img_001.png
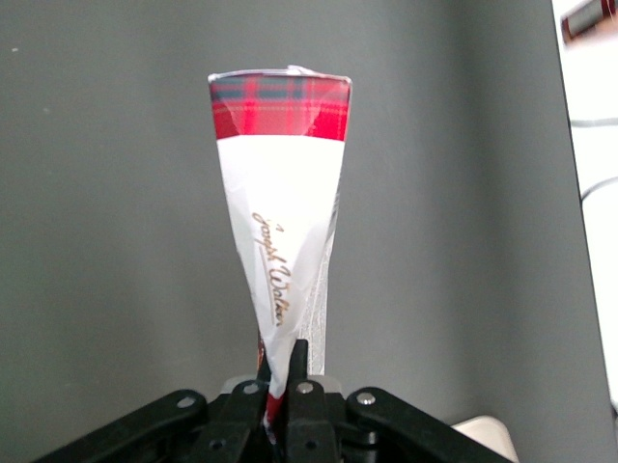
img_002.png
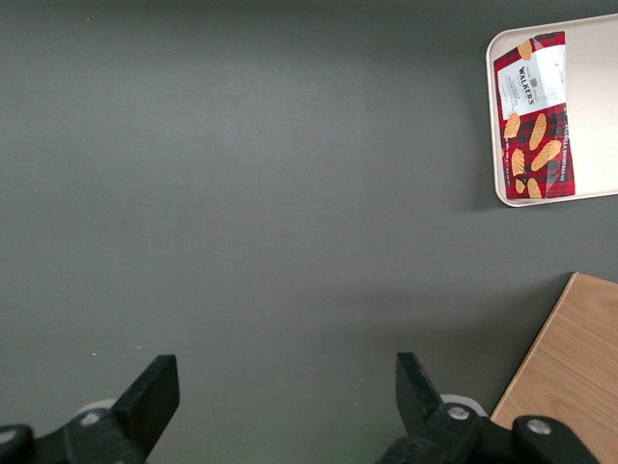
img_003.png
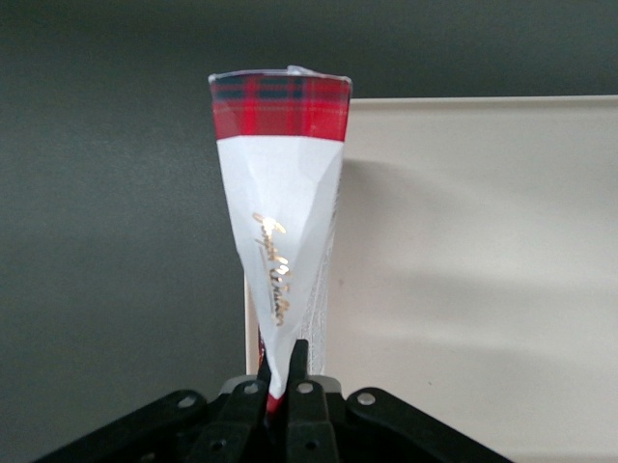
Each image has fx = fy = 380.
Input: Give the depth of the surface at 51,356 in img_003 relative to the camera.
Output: Roughly 286 millimetres from the viewpoint.
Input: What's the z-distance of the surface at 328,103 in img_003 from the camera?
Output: About 122 millimetres.
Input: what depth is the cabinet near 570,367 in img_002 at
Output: About 546 millimetres from the camera.
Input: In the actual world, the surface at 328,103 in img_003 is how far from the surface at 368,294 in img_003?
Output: Looks like 182 millimetres.
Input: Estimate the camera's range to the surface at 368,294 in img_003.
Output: 278 millimetres or so.
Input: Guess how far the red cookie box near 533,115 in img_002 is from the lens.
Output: About 518 millimetres.
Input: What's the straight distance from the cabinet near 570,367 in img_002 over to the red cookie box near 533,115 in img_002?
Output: approx 369 millimetres
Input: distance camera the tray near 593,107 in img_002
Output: 578 millimetres.
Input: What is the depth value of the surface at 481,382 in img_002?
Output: Roughly 644 millimetres.
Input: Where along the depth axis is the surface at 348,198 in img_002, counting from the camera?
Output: Maybe 607 millimetres.
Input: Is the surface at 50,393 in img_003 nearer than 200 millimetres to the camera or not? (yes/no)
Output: no
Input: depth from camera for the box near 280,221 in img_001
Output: I'd say 119 millimetres.
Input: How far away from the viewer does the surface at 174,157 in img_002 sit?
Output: 606 millimetres or so.
